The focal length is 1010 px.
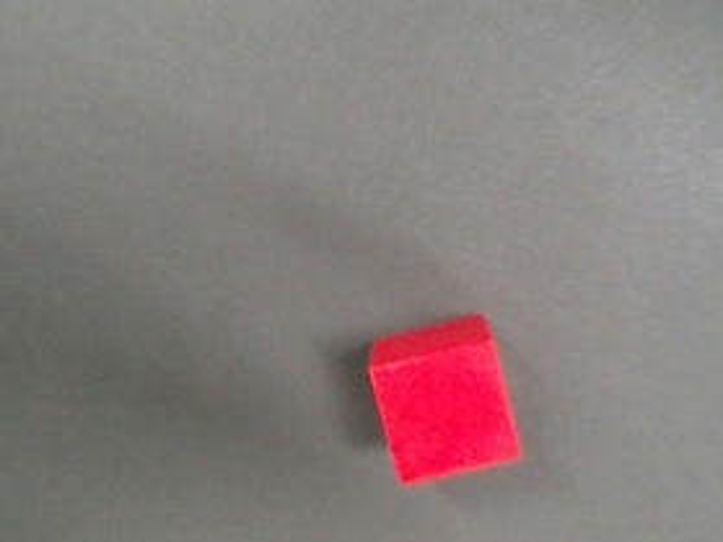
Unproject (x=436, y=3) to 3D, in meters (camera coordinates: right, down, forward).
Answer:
(0.022, -0.079, 0.298)

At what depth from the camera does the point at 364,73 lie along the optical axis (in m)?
0.301

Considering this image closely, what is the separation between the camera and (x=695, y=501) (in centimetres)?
31.4

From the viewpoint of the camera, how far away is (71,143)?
306mm

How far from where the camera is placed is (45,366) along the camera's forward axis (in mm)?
315

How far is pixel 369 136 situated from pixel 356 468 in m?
0.103

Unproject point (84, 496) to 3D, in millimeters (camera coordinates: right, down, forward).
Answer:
(-89, 72, 319)

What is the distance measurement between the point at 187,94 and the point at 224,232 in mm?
43

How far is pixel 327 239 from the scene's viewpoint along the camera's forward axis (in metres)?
0.307

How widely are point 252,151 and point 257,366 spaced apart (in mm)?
66

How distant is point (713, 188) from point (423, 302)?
0.094 m

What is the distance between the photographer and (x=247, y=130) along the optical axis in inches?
11.97

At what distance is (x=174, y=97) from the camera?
304mm

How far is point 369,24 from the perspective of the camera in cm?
29.9

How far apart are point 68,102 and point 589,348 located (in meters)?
0.176

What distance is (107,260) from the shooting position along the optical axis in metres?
0.310

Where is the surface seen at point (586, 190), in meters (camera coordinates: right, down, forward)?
(0.068, -0.024, 0.303)

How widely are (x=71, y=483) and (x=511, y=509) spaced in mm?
141

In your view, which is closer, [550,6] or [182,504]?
[550,6]

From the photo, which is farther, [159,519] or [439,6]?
[159,519]
